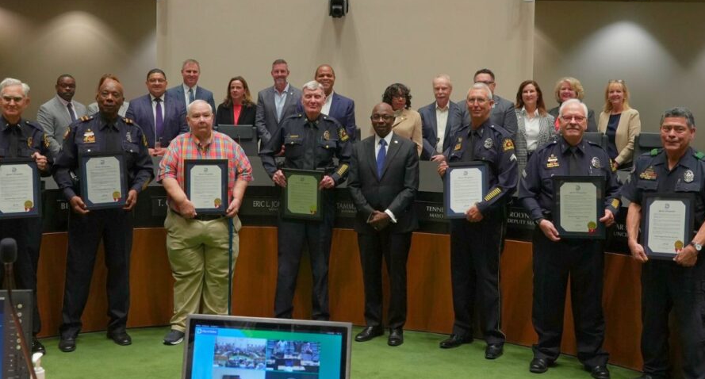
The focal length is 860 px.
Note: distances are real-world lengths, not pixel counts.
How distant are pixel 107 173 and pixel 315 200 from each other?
142cm

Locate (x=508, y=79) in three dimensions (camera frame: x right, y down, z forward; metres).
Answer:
(1.68, -1.18, 9.26)

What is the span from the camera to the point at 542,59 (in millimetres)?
12333

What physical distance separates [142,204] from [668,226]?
365cm

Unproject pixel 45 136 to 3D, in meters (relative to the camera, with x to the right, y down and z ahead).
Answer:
(-2.04, -0.35, 5.68)

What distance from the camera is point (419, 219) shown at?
6.36m

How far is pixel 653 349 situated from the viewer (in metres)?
5.10

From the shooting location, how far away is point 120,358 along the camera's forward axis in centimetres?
562

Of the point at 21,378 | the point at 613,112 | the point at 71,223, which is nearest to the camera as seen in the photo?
the point at 21,378

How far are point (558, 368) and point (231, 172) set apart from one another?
2.55 meters

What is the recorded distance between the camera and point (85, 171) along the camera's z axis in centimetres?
559

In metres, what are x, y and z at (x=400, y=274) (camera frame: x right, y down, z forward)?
(0.34, 0.61, 6.11)

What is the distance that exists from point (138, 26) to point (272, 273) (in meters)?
7.78

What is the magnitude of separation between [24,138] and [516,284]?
3488 millimetres

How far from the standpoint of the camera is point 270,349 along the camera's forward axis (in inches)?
101

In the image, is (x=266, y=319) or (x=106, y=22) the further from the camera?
(x=106, y=22)

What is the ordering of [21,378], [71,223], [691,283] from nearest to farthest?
[21,378] < [691,283] < [71,223]

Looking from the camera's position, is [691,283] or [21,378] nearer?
[21,378]

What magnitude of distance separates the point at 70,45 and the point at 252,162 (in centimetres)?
772

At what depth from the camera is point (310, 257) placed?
6.29m

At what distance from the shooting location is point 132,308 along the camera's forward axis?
6.41 meters

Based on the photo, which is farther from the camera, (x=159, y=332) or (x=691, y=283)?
(x=159, y=332)

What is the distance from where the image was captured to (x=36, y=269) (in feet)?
18.7
